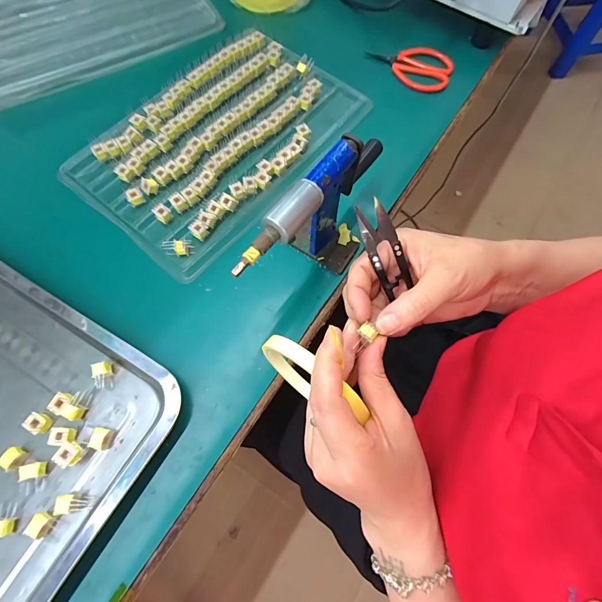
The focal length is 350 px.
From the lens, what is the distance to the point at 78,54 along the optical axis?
460mm

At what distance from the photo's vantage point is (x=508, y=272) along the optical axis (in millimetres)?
259

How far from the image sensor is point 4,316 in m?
0.34

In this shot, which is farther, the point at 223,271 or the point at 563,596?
the point at 223,271

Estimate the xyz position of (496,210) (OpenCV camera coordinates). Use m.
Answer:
(0.666, -0.307, 1.204)

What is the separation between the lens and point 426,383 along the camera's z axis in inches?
15.83

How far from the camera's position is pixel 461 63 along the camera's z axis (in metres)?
0.52

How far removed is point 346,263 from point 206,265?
14.6 cm

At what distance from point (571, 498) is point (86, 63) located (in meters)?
0.64

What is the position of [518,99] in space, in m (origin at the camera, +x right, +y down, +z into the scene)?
(0.936, -0.865, 1.519)

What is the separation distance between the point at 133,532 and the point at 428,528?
0.745 ft

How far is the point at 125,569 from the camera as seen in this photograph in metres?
0.28

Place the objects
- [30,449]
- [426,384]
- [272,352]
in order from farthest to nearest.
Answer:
[426,384], [30,449], [272,352]

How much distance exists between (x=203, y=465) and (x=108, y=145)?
35.5 centimetres

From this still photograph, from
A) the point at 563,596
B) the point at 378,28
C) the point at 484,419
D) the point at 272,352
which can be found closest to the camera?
the point at 563,596

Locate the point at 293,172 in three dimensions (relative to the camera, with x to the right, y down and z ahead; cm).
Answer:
(-0.8, -14.8, 40.8)

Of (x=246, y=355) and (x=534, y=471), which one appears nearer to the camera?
(x=534, y=471)

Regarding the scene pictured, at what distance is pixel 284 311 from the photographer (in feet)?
1.17

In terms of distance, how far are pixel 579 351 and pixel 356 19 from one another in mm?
545

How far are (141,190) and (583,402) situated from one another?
0.42 m

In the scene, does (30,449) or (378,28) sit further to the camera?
(378,28)

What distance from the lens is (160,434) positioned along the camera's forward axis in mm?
289

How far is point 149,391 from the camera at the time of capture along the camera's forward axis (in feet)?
1.05
